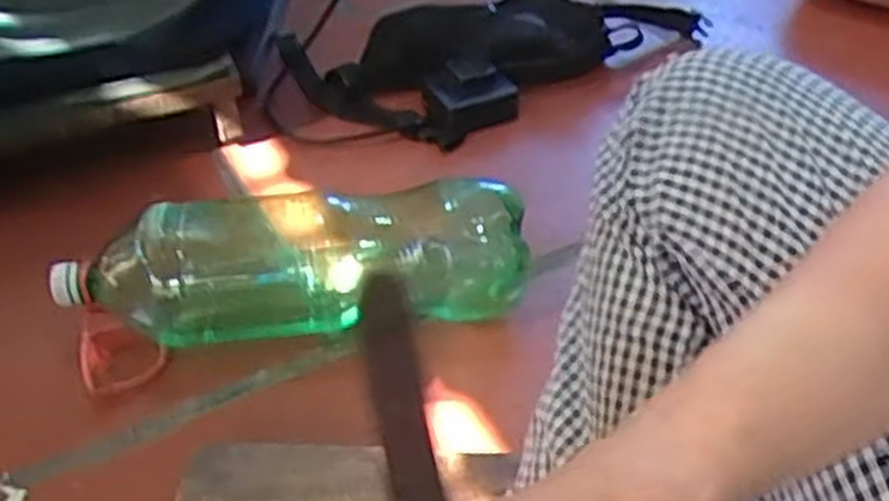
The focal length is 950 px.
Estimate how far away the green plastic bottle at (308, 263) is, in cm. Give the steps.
Edges: (86, 281), (528, 245)
Physical size ≈ 32.4 cm
Size in pixels = sqrt((528 - 86)^2 + (281 - 245)^2) = 443 px
Distance = focal length * physical size / size in pixels = 950 * 32.4 / 443 = 69.5 cm
